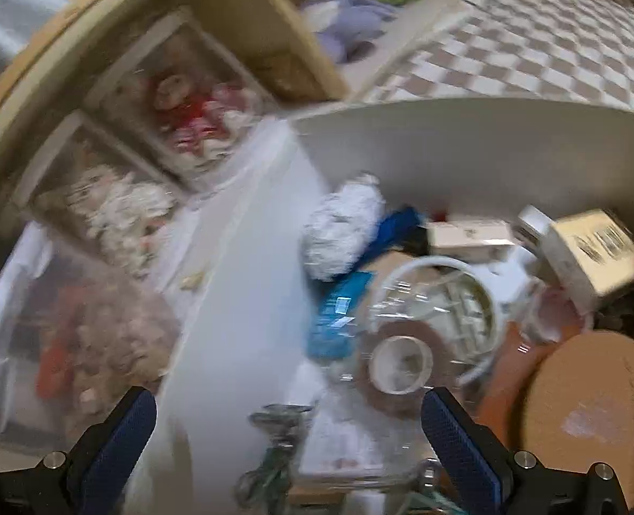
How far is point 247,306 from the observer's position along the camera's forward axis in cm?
19.0

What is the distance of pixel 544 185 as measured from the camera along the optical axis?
18.0 centimetres

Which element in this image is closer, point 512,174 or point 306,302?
point 512,174

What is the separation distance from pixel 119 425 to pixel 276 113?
16.49 inches

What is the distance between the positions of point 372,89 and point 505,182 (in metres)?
0.263

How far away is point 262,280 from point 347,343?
0.069 metres

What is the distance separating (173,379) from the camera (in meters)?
0.144

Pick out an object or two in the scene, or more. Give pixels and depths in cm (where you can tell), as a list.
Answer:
- cork disc [592, 405]
- checked bed [581, 48]
- white box [474, 136]: 17.7 cm
- crumpled white wad [341, 229]: 20.6 cm
- tape roll [399, 363]

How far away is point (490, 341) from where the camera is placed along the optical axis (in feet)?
0.507

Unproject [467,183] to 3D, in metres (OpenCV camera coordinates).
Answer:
(0.106, -0.054, 0.211)

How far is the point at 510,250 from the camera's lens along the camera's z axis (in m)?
0.189

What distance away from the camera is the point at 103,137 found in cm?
30.1

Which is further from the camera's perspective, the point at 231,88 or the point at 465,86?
the point at 231,88

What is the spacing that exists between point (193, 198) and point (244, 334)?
27.1cm

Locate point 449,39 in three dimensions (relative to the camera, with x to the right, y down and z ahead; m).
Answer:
(0.205, -0.337, 0.394)

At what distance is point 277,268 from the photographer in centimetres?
21.4

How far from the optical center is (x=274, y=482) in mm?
184

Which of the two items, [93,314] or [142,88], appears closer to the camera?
[93,314]
